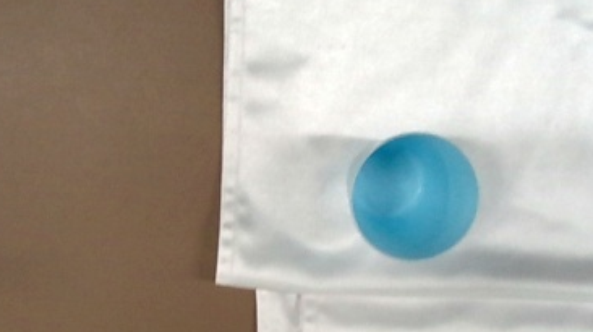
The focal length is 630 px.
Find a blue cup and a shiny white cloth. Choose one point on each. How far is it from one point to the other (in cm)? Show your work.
Blue cup: at (415, 187), depth ≈ 41.1 cm
Shiny white cloth: at (551, 0), depth ≈ 42.4 cm
Offset in the image plane ≈ 16.0 cm
Depth offset = 42.4 − 41.1 = 1.3 cm
Straight-line distance = √(offset in the image plane² + depth offset²) = √(16.0² + 1.3²) = 16.1 cm
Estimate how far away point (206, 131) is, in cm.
43.8
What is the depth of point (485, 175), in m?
0.443
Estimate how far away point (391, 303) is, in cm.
45.3
